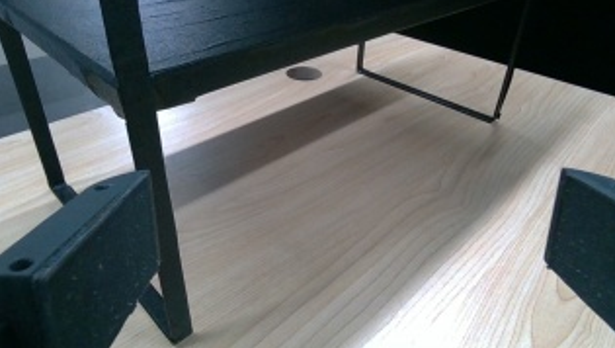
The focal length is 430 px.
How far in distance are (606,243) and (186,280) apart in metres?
0.326

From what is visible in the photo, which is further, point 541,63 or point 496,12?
point 541,63

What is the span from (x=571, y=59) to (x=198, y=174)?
3.575 feet

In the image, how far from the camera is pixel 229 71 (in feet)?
0.826

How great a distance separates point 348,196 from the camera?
1.529 feet

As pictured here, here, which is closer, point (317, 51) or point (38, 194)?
point (317, 51)

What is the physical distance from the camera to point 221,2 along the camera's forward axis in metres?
0.346

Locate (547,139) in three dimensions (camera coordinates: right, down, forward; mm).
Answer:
(336, -48, 592)

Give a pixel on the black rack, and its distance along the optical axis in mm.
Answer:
(141, 133), 225 mm

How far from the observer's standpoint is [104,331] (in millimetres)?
77

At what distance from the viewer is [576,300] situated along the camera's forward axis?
1.169 ft

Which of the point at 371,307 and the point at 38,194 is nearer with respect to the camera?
the point at 371,307

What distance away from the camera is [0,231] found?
0.396 m

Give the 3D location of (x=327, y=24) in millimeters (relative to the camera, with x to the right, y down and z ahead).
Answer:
(14, -109, 307)

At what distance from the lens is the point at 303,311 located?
337 mm

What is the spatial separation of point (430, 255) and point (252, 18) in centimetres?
25.9

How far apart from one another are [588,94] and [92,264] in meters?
0.861

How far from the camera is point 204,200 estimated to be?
0.449m
